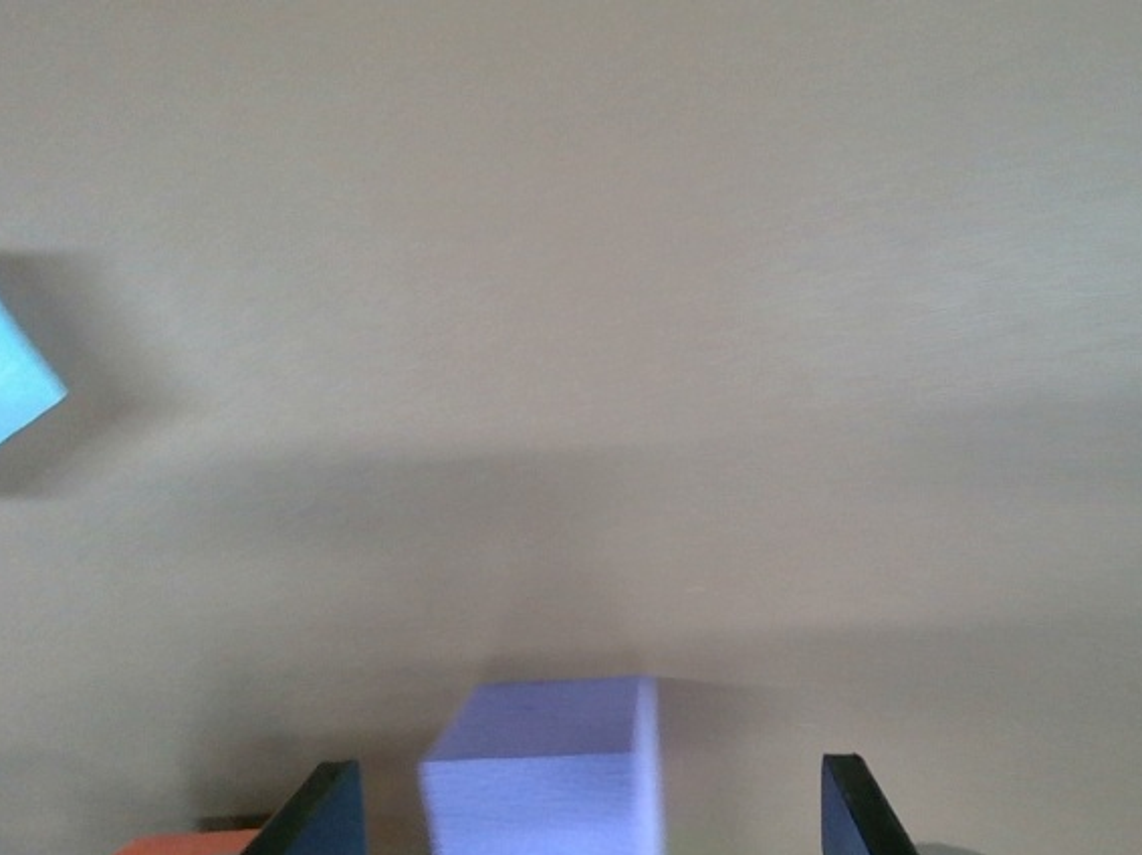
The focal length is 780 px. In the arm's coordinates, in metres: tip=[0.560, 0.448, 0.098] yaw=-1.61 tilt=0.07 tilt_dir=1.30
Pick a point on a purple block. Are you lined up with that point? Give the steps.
Purple block: pixel (543, 777)
Where the gripper would land: (628, 635)
Error right in the picture ≈ -0.018 m
Error up in the picture ≈ -0.022 m
Picture right, in the arm's axes = (cos(yaw), sin(yaw)) = (cos(-1.61), sin(-1.61)) = (-0.039, -0.999)
Picture up, in the arm's axes = (-sin(yaw), cos(yaw)) = (0.999, -0.039)
Move = error right × picture right + error up × picture up = -0.018 × (-0.039, -0.999) + (-0.022) × (0.999, -0.039) = (-0.021, 0.019) m
Goal = tip + move = (0.560, 0.448) + (-0.021, 0.019) = (0.539, 0.467) m
Length of the move = √((-0.021)² + 0.019²) = 0.028 m
Lined up (within 0.02 m)? 0.028 ≥ 0.02, so no
